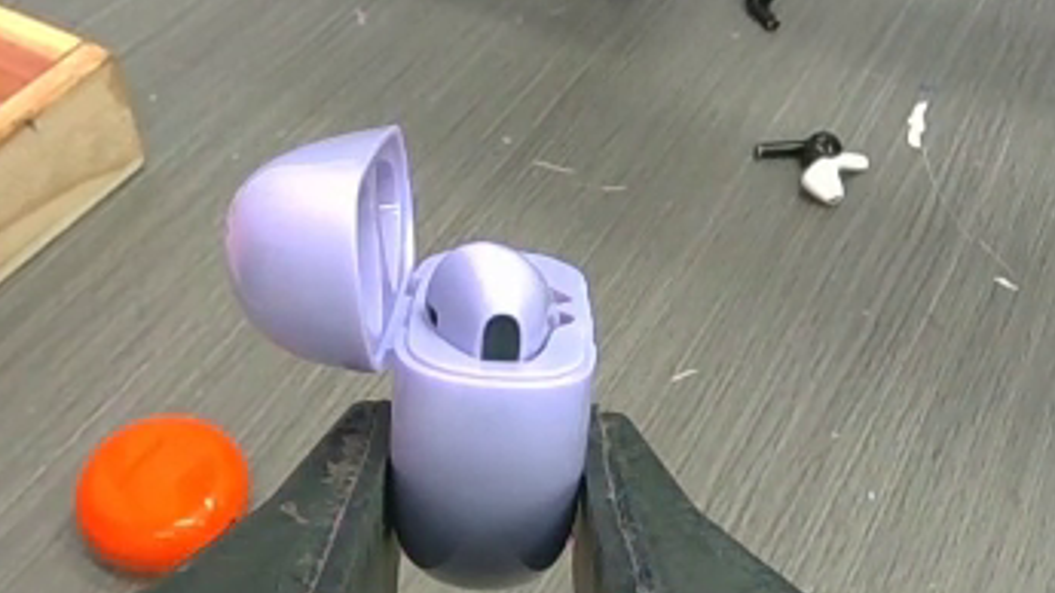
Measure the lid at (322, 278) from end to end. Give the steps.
Physical size ≈ 2.3 cm
Edge pixels: (313, 144), (328, 361)
Size in the image = √((328 − 313)² + (361 − 144)²) = 218 px
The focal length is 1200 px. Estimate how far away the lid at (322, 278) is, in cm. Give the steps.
Distance from the camera = focal length × physical size ÷ size in the image = 1200 × 2.3 ÷ 218 = 12.7 cm
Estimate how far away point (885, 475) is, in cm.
36.5
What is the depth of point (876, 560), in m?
0.344
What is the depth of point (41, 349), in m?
0.406
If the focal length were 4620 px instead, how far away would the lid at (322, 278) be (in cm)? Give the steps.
Distance from the camera = focal length × physical size ÷ size in the image = 4620 × 2.3 ÷ 218 = 48.7 cm
